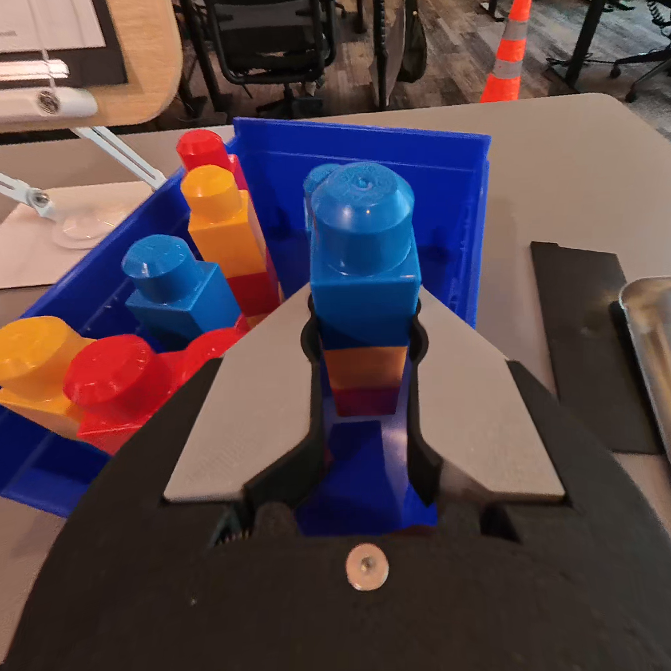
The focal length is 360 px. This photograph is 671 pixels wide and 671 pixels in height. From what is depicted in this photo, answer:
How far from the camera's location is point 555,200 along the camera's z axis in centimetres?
35.2

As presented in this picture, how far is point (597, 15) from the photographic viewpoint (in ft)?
6.21

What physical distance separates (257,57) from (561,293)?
6.214ft

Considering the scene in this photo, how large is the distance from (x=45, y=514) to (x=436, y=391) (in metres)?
0.27

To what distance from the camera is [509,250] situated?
0.32m

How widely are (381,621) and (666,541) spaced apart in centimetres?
4.7

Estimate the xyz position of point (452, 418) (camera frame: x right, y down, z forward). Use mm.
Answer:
(26, 17, 76)

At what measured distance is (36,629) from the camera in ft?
0.17

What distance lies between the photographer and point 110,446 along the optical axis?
0.14m

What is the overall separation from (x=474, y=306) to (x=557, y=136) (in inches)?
16.92

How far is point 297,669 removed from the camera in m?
0.04

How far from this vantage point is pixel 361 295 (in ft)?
0.34

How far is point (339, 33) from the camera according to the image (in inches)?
127.64

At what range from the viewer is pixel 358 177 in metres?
0.09

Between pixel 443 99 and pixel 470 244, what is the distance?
8.559 feet

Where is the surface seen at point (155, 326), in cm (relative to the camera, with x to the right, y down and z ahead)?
(-8.2, -0.5, 17.5)

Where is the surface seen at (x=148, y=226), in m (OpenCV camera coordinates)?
(-0.116, -0.070, 0.235)

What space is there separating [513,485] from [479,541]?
15mm
